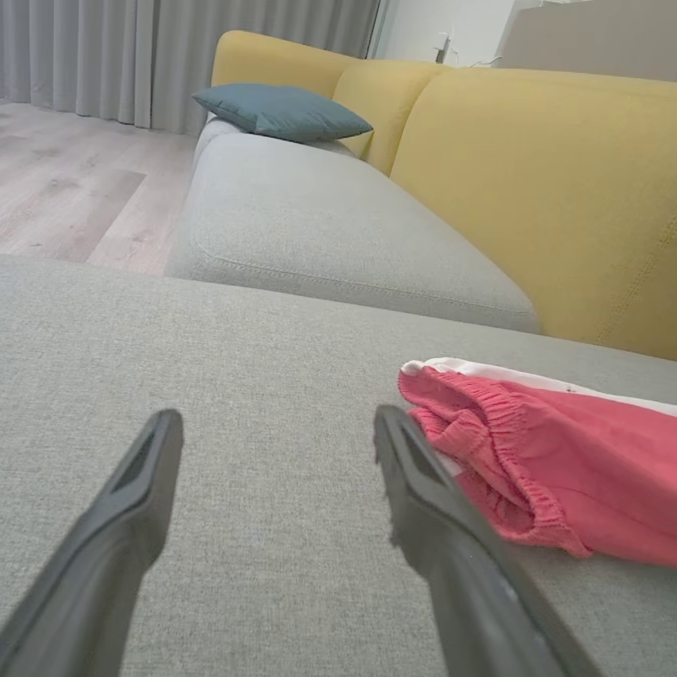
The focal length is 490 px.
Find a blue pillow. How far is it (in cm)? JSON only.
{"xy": [281, 110], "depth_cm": 159.5}
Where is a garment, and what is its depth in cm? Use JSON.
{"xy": [634, 499], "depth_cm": 23.1}
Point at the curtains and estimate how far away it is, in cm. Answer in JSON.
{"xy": [117, 49], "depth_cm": 315.4}
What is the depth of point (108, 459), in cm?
24.5
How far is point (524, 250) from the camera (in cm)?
85.7
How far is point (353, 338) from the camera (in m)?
0.41
